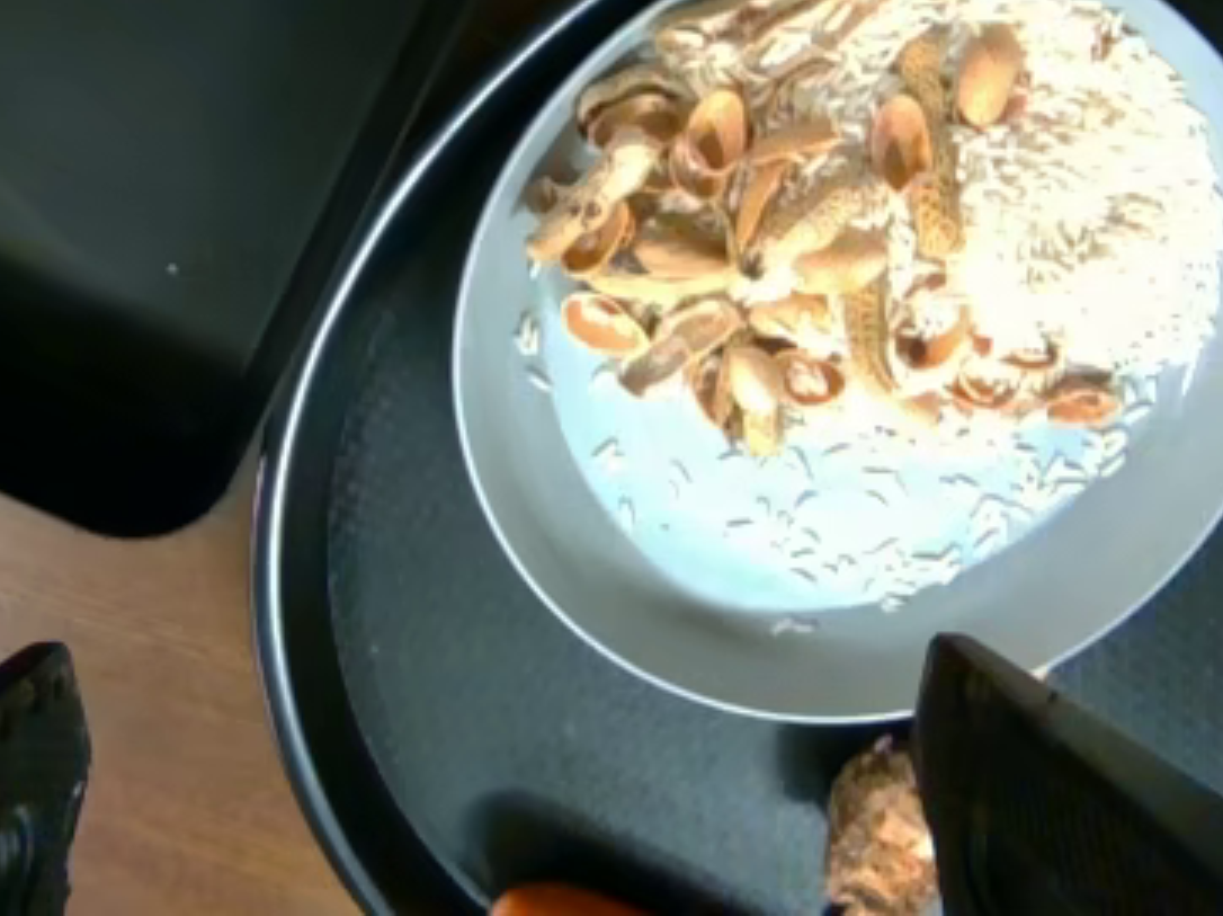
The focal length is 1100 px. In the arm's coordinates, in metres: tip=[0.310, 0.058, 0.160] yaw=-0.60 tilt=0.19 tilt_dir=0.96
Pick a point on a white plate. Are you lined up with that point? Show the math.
White plate: at (697, 559)
Where the gripper would land: (505, 277)
Gap right in the image: about 0.050 m
Gap up in the image: about -0.076 m
Image right, in the arm's axes = (cos(yaw), sin(yaw)) = (cos(-0.60), sin(-0.60)) = (0.825, -0.565)
Image up, in the arm's axes = (-sin(yaw), cos(yaw)) = (0.565, 0.825)
Move = gap right * image right + gap up * image up = 0.050 * (0.825, -0.565) + (-0.076) * (0.565, 0.825) = (-0.002, -0.091) m
Goal = tip + move = (0.310, 0.058) + (-0.002, -0.091) = (0.308, -0.033) m
Distance to move = sqrt((-0.002)^2 + (-0.091)^2) = 0.091 m
Lined up (within 0.02 m)? 0.091 >= 0.02, so no
